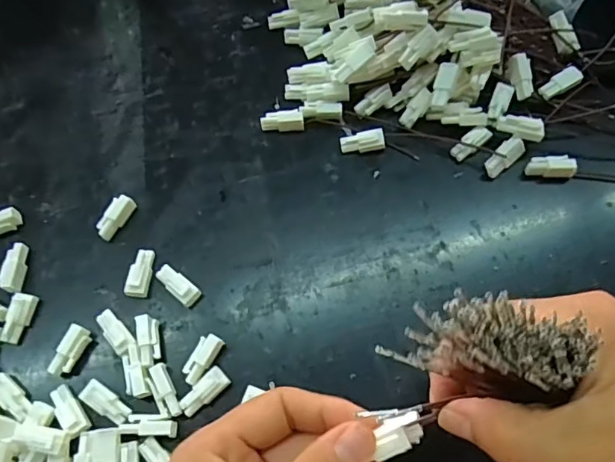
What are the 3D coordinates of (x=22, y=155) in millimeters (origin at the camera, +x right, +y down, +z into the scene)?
(-172, -45, 319)

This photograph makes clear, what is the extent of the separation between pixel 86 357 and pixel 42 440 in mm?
45

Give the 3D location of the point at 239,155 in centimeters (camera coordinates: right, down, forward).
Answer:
(-4.0, -4.5, 31.0)

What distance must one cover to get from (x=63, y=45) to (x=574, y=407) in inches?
14.02

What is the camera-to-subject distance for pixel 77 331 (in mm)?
262

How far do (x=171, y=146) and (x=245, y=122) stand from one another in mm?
47

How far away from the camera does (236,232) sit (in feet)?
0.950

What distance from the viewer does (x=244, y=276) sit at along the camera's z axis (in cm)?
27.9

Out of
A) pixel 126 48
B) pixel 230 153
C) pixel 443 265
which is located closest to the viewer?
pixel 443 265

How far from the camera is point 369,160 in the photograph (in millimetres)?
306

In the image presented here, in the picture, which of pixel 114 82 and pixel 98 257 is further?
pixel 114 82

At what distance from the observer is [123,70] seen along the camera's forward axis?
339 millimetres

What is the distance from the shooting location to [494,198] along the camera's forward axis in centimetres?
29.3

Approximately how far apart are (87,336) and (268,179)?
126 mm

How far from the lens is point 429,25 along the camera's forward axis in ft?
0.934

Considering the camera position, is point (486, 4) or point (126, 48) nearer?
point (486, 4)

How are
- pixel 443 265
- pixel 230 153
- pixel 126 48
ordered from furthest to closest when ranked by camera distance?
pixel 126 48 → pixel 230 153 → pixel 443 265

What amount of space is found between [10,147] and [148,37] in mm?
112

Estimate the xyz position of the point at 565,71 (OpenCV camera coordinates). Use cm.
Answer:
(15.2, -9.4, 30.9)

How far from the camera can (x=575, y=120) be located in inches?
12.26

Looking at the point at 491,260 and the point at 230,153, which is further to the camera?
the point at 230,153

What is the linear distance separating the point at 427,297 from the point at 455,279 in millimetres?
19

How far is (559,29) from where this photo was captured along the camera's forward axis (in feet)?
1.020
